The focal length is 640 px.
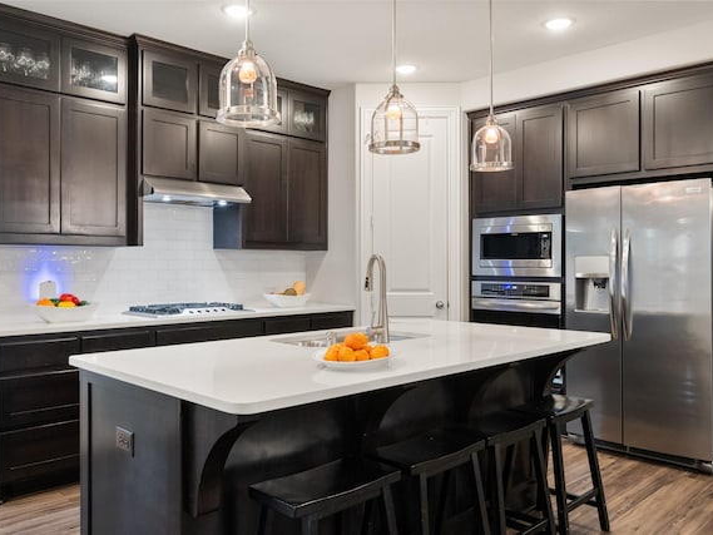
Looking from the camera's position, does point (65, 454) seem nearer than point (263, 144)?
Yes

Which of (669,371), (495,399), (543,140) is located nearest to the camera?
(495,399)

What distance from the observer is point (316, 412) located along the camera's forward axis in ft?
7.37

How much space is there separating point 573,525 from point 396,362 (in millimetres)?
1491

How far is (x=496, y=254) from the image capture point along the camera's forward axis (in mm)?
4972

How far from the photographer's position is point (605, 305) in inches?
169

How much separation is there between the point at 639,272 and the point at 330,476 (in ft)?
9.40

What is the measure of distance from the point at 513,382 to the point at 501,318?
5.86ft

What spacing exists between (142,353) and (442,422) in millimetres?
1291

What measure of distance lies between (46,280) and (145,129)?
1.15 meters

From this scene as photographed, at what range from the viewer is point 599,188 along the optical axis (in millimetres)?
4317

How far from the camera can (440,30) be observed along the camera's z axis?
13.2 feet

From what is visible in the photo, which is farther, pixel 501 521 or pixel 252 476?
pixel 501 521

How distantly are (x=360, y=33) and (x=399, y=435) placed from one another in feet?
8.67

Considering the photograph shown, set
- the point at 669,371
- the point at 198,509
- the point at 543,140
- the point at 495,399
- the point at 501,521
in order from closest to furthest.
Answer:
the point at 198,509 < the point at 501,521 < the point at 495,399 < the point at 669,371 < the point at 543,140

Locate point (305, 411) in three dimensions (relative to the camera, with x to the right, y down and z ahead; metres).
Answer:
(-0.18, 0.50, 2.21)

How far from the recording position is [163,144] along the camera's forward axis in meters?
4.26

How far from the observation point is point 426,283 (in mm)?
5112

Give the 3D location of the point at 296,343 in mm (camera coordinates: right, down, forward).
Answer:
(-275, 349, 2920)

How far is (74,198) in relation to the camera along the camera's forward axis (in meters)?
3.88

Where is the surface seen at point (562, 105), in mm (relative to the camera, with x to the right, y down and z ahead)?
(1482, -1167, 4650)

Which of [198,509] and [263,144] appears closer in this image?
[198,509]

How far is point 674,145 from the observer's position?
4.06 m
